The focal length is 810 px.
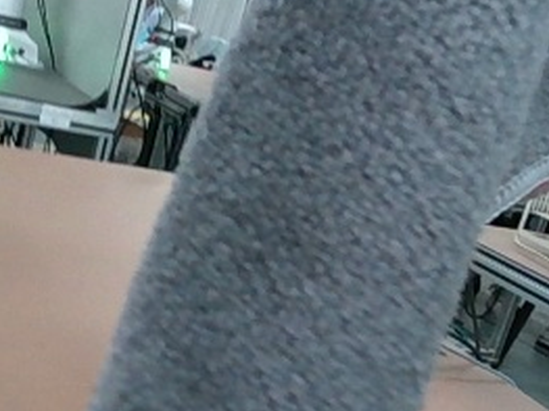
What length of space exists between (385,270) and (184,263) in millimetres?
30

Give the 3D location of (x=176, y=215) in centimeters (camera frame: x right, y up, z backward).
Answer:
(-1.5, -0.2, -12.1)

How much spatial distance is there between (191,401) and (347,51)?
0.056 meters

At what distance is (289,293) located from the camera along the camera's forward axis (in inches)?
4.66

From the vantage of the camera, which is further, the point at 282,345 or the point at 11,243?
the point at 11,243

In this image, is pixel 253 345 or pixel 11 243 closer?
pixel 253 345

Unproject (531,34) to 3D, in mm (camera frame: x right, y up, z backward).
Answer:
(39, 26, -125)

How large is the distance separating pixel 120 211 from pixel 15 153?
1.045 ft

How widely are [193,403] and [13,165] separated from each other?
1309mm

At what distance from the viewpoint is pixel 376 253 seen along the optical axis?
0.392 ft

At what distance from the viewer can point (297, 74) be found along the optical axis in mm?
119

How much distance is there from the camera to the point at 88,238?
1070 millimetres

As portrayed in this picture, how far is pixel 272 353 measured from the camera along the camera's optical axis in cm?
11.8

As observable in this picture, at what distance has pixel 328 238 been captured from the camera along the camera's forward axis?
4.67 inches

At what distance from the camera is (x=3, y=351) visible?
0.684 metres

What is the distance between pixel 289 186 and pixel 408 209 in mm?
18

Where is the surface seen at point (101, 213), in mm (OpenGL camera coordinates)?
(-261, -12, -1205)

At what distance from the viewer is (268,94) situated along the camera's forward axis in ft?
0.393

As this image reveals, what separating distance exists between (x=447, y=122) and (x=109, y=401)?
0.215ft

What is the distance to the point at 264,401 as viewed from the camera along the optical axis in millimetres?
118
